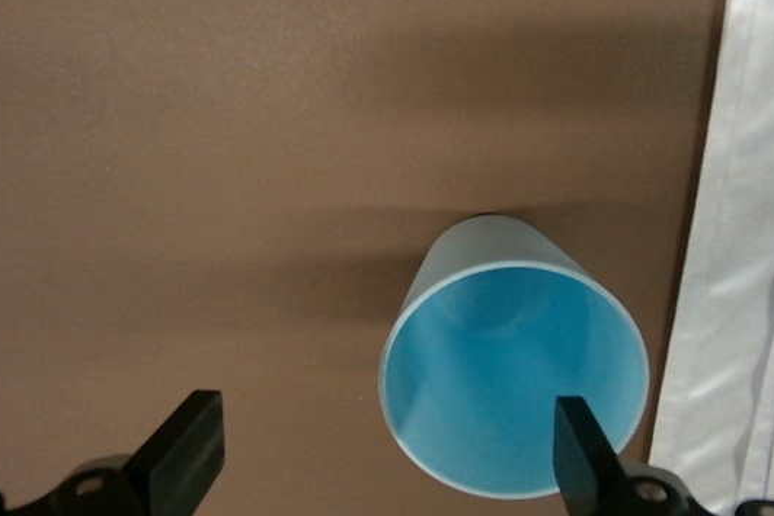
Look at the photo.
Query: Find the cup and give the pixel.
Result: [515, 377]
